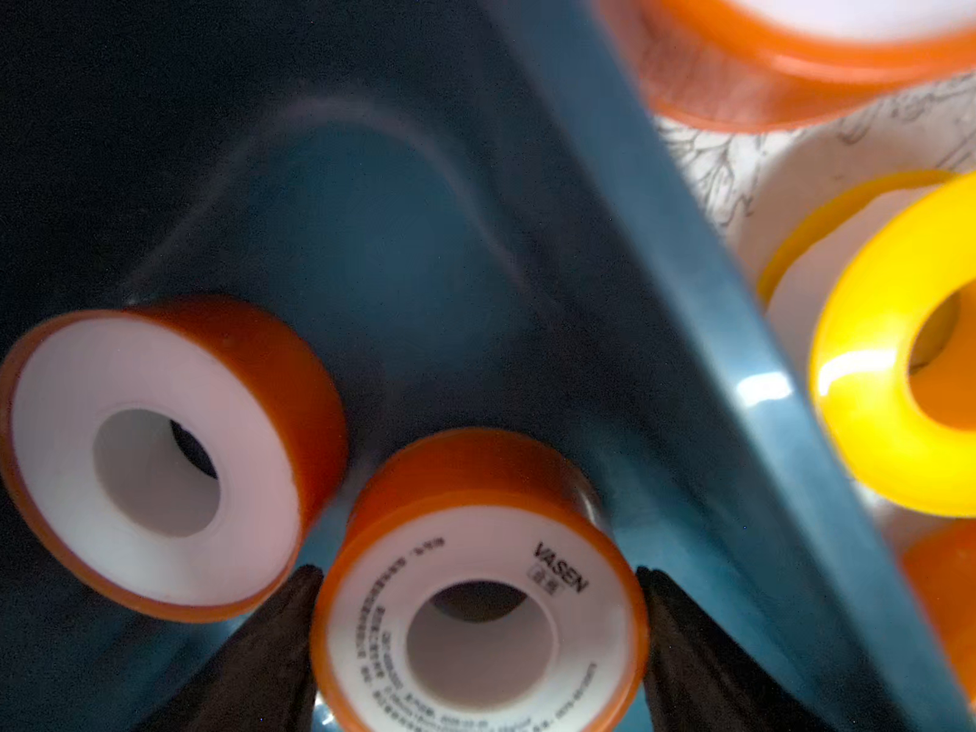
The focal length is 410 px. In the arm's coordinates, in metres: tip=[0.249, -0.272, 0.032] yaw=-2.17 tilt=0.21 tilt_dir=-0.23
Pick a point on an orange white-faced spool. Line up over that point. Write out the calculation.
Orange white-faced spool: at (474, 551)
Going straight down, the gripper lands at: (490, 529)
Gap right in the image ≈ -0.001 m
Gap up in the image ≈ 0.022 m, ignoring height (the point only appears below the landing spot because of the viewpoint)
Image right, in the arm's axes = (cos(yaw), sin(yaw)) = (cos(-2.17), sin(-2.17)) = (-0.564, -0.826)
Image up, in the arm's axes = (-sin(yaw), cos(yaw)) = (0.826, -0.564)
Move = gap right × image right + gap up × image up = -0.001 × (-0.564, -0.826) + 0.022 × (0.826, -0.564) = (0.019, -0.012) m
Target = tip + move = (0.249, -0.272) + (0.019, -0.012) = (0.268, -0.284) m
Length of the move = √(0.019² + (-0.012)²) = 0.022 m
Lined up before moving (within 0.02 m)? 0.022 ≥ 0.02, so no
